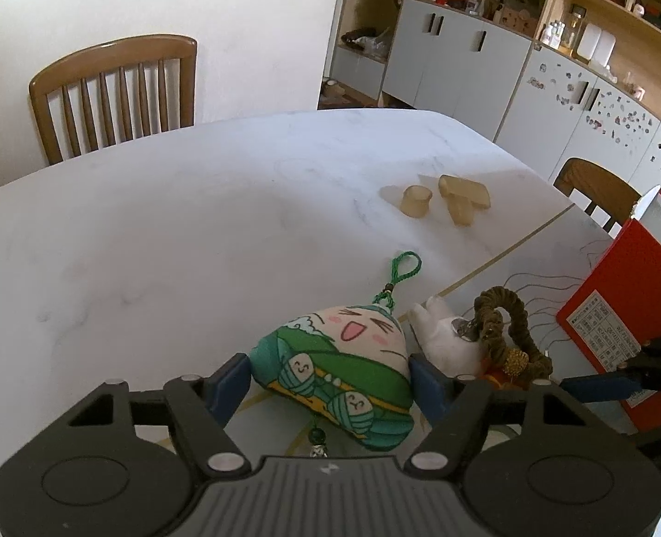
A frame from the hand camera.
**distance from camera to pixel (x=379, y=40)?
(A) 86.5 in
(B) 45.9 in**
(A)

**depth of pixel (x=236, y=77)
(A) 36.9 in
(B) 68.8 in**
(A)

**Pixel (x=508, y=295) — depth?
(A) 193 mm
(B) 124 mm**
(A)

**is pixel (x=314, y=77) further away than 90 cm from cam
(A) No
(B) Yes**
(B)

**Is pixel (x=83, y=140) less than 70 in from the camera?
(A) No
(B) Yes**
(B)

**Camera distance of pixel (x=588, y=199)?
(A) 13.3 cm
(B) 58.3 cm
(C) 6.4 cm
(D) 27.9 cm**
(B)

